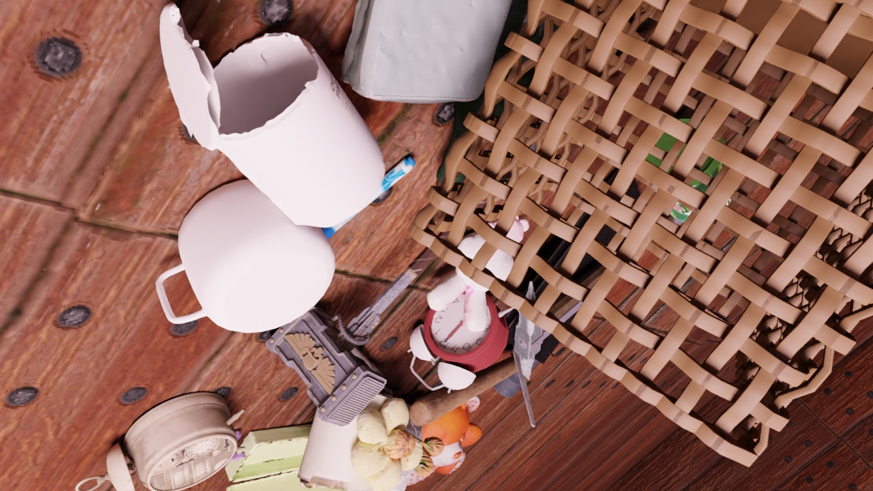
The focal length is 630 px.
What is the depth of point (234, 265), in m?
0.39
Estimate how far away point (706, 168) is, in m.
0.66
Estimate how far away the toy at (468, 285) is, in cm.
62.5
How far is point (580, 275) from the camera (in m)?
0.72
